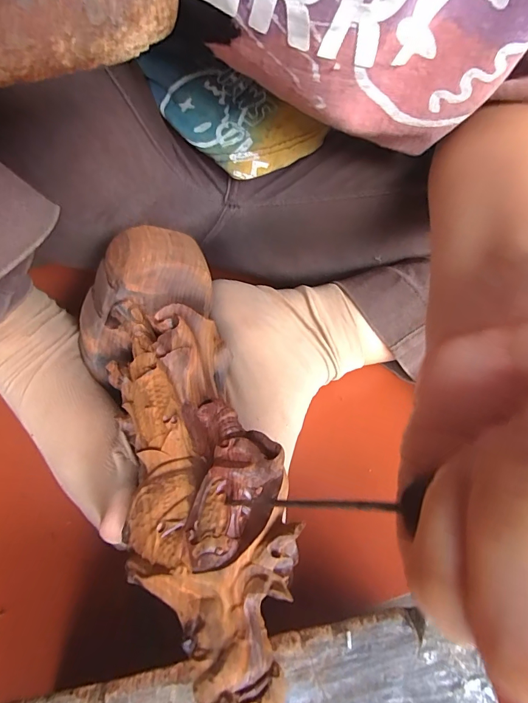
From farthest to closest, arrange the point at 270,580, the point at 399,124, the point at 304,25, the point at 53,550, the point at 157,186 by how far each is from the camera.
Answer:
1. the point at 157,186
2. the point at 53,550
3. the point at 399,124
4. the point at 304,25
5. the point at 270,580

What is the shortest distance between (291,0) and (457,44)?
7.5cm

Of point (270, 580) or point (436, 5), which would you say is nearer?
point (270, 580)

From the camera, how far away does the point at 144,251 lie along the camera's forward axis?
0.23 meters

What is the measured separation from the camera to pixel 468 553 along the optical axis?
0.200 feet

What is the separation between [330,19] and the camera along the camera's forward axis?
15.0 centimetres

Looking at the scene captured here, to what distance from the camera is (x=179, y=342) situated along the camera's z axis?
195mm

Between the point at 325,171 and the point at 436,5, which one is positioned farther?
the point at 325,171

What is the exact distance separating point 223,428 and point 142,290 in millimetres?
111

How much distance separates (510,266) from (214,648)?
6.14 inches

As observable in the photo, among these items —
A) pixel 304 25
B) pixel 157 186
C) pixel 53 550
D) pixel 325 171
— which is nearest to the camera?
pixel 304 25

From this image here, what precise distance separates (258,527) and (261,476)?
20 millimetres

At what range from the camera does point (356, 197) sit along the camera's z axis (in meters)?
0.30

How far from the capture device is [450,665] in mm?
144

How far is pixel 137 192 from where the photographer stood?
264mm

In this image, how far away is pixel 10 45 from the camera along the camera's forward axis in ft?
0.31

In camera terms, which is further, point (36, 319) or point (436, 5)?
point (36, 319)

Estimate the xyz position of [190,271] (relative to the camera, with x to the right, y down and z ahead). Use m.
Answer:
(-0.046, -0.050, 0.237)

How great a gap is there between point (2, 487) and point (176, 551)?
0.657ft

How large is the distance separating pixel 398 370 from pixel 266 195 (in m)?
0.18

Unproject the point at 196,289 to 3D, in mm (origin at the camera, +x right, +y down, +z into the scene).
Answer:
(-44, -39, 242)

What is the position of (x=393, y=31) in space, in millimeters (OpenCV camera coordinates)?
(52, -128, 159)

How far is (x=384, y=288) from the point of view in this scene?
28.9 centimetres
